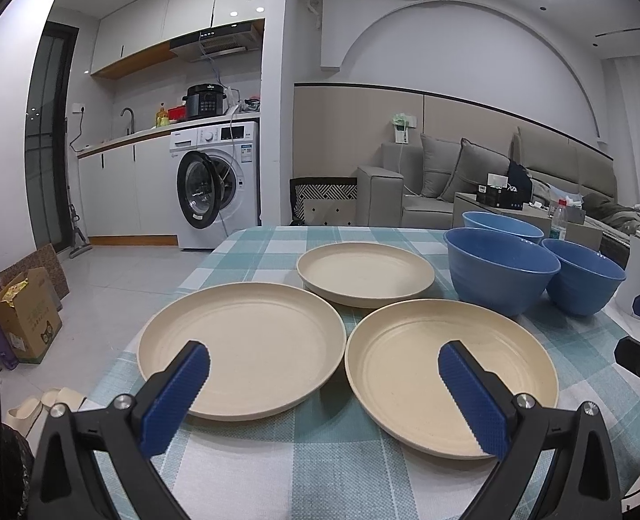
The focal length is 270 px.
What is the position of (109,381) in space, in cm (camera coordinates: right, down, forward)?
(-19.9, 11.3, 18.0)

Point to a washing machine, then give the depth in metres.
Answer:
(219,184), 1.362 metres

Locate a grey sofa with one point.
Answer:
[482, 176]

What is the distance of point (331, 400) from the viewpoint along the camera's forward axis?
0.20 m

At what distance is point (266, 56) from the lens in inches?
51.83

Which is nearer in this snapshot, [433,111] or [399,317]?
[399,317]

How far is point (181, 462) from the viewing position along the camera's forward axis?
0.13m

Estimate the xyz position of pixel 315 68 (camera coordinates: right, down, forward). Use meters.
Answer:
(-0.043, -1.537, 1.801)

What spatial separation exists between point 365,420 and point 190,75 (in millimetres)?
2680

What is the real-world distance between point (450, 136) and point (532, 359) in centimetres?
221.7

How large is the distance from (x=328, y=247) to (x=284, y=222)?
1474mm

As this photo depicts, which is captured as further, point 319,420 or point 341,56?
point 341,56

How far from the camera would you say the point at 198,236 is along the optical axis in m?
1.72

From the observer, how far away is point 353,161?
6.724 feet

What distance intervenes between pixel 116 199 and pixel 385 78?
2.40m

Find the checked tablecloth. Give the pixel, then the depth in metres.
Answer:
(326, 469), 0.137 metres

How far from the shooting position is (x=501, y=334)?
0.24 metres

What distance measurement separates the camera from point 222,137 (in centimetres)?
148.1

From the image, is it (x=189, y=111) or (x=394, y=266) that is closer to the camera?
(x=394, y=266)

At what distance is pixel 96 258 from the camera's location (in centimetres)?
163.7
